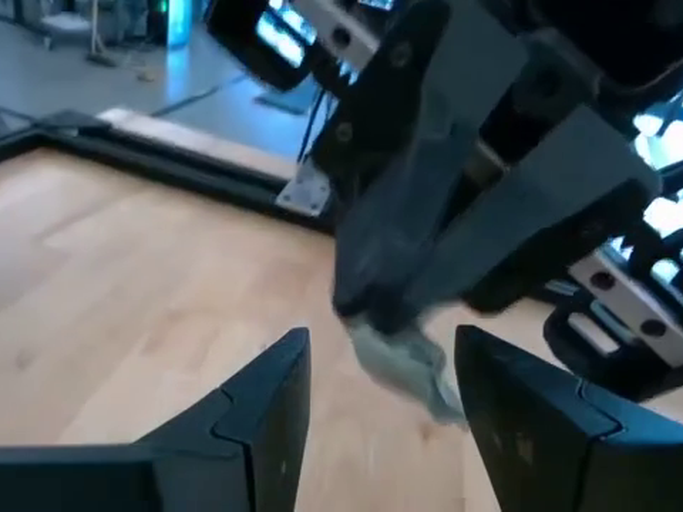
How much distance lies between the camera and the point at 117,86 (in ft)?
10.530

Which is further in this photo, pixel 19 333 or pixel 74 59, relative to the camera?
pixel 74 59

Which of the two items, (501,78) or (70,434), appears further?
(70,434)

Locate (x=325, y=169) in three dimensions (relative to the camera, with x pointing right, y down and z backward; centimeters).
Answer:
(-0.4, -2.3, -12.5)

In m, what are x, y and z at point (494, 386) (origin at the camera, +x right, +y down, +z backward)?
(0.028, 0.024, -0.085)

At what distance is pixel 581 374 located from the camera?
0.467 feet

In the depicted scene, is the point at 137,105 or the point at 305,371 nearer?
the point at 305,371

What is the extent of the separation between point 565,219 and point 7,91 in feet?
11.230

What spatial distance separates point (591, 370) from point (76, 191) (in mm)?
473

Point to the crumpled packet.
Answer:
(413, 373)

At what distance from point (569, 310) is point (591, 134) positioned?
0.068 metres

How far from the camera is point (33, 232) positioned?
385mm

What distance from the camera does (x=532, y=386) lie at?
7.3 cm

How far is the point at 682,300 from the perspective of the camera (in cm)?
13.0

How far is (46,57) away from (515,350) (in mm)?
4203

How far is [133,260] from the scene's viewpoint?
0.384m

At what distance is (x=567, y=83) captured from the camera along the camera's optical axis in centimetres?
10.6

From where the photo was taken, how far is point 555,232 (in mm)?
114
